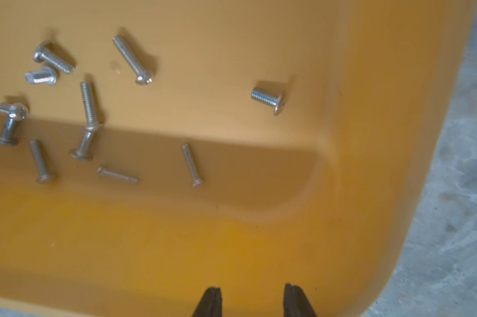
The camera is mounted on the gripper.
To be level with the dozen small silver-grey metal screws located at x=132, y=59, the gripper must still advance 3.0 inches.
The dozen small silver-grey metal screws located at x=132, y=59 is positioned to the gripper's left.
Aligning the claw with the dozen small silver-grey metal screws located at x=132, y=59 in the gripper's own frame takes 2.3 inches left and 2.3 inches up.
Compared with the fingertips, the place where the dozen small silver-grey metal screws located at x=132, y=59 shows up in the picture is higher.
